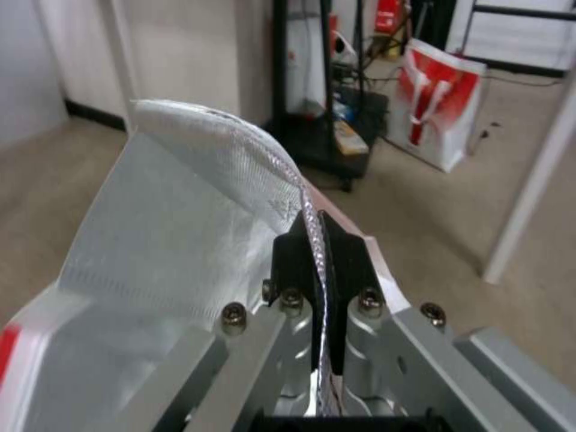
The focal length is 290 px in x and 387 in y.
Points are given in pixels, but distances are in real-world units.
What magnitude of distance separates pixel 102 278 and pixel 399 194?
1002mm

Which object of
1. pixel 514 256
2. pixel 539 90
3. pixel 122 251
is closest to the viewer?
pixel 122 251

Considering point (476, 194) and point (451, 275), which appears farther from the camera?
point (476, 194)

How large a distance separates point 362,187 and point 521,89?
1.817 meters

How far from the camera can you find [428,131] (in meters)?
1.156

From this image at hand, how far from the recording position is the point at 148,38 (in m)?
1.023

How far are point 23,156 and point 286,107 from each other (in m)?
0.993

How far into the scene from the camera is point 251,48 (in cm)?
99.3

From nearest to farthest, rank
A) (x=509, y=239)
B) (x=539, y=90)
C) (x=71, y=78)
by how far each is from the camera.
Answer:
(x=509, y=239) < (x=71, y=78) < (x=539, y=90)

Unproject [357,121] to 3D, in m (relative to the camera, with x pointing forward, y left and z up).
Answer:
(1.238, -0.290, 0.302)

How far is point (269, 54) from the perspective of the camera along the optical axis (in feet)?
3.638

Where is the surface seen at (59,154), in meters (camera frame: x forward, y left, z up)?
(1.111, 0.878, 0.180)

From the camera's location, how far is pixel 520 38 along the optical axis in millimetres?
2243

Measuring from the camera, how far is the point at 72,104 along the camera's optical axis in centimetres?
134.0

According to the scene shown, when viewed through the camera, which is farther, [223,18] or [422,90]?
[422,90]

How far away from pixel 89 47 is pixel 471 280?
1482 mm

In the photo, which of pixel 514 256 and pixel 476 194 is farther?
pixel 476 194

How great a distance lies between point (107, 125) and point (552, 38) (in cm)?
300.5

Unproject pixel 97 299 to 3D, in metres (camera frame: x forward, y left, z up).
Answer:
(0.188, 0.124, -0.040)

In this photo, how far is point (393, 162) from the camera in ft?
3.975

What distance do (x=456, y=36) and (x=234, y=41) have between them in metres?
2.302

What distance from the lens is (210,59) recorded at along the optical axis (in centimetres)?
96.3

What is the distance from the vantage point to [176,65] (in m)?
1.022
